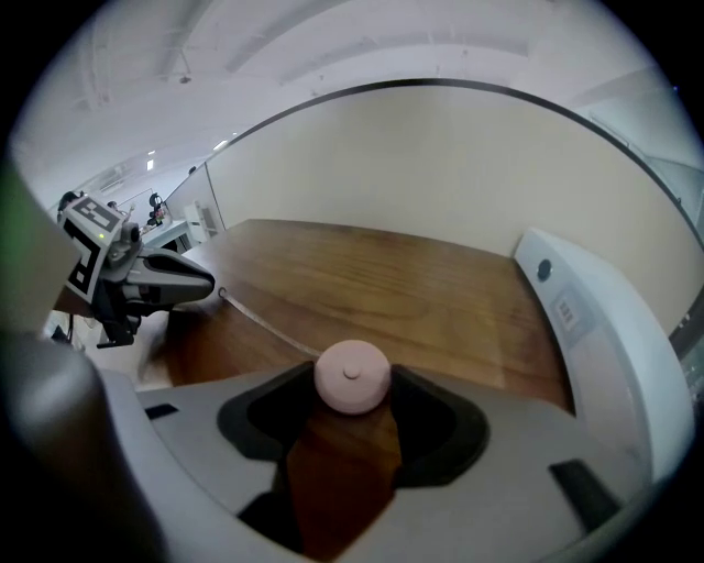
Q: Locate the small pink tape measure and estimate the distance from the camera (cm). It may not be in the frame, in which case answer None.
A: (x=352, y=377), 9 cm
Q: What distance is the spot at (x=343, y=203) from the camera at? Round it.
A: 32 cm
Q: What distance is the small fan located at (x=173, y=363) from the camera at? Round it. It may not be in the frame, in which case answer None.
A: None
